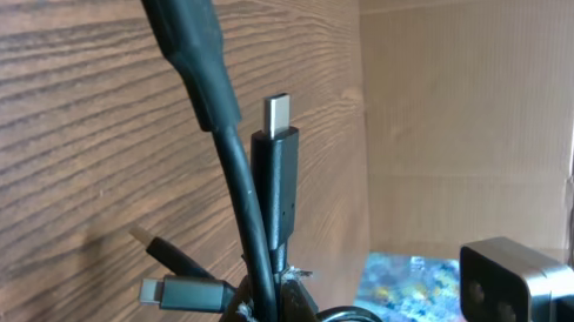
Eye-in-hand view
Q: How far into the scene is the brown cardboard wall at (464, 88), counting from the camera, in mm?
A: Approximately 828 mm.
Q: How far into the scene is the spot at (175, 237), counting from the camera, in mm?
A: Approximately 235 mm.
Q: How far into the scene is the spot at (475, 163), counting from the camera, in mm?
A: Approximately 861 mm.
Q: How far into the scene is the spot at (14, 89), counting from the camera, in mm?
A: Approximately 142 mm.
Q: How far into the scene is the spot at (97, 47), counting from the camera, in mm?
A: Approximately 178 mm.
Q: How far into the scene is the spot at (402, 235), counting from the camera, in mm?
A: Approximately 965 mm.
